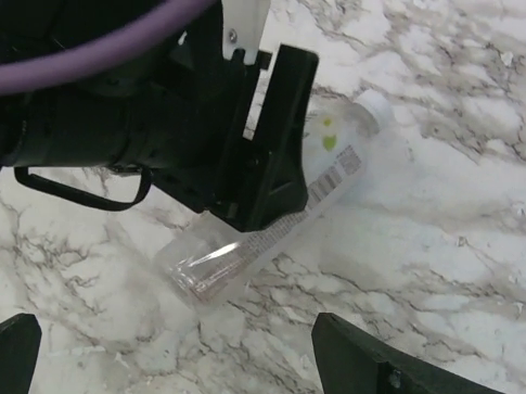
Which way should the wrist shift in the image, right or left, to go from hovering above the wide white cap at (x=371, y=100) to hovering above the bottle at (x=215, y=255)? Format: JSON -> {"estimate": "left"}
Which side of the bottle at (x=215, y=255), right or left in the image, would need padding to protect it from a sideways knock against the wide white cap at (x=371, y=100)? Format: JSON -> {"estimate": "right"}
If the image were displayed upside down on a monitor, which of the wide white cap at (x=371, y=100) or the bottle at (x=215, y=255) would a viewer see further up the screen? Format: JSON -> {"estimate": "the bottle"}
